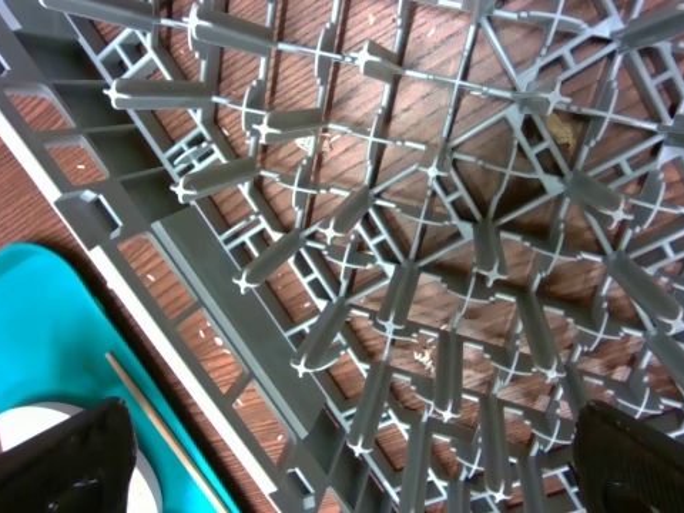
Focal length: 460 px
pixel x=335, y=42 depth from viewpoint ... 10.3 in
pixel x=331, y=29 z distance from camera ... 10.1 in
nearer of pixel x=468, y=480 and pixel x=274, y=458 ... pixel x=468, y=480
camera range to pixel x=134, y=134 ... 11.6 in
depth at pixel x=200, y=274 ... 11.1 in
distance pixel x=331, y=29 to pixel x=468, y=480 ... 12.2 in
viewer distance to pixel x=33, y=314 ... 15.5 in
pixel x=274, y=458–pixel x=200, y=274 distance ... 7.4 in
